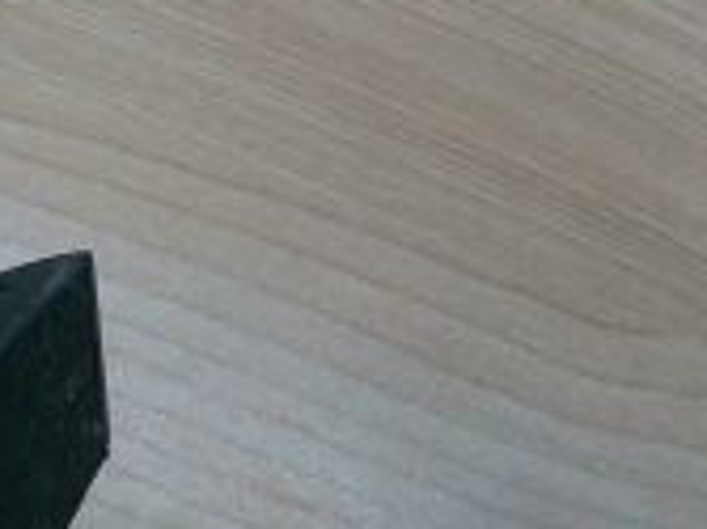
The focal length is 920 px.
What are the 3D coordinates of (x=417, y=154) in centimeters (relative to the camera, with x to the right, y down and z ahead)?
(1.2, -2.0, 17.0)

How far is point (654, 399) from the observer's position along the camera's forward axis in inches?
5.93

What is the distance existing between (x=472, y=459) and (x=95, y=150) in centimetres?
8.5

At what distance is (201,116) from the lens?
0.170 meters

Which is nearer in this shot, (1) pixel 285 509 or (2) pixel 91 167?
(1) pixel 285 509

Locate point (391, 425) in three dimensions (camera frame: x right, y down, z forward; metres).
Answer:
(0.006, 0.025, 0.145)

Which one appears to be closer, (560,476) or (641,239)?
(560,476)

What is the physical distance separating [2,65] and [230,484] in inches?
3.57

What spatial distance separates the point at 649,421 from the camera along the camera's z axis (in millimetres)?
149

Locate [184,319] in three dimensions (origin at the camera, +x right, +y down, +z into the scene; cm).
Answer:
(-2.7, 0.9, 15.1)

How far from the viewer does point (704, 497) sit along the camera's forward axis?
0.143 metres

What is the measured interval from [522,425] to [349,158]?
5.7cm

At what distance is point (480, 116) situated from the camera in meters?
0.175

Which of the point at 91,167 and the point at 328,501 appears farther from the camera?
the point at 91,167

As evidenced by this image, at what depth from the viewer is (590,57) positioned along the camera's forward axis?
0.605ft

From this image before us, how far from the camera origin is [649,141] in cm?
17.6

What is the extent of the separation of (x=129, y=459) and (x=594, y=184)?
9.5cm

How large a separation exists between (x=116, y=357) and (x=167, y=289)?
14mm

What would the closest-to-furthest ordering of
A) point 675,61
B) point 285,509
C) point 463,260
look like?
point 285,509 → point 463,260 → point 675,61

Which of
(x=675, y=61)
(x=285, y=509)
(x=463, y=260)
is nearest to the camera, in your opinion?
(x=285, y=509)

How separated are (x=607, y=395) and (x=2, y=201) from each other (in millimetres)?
107

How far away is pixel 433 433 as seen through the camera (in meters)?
0.145

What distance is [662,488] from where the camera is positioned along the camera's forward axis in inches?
5.65
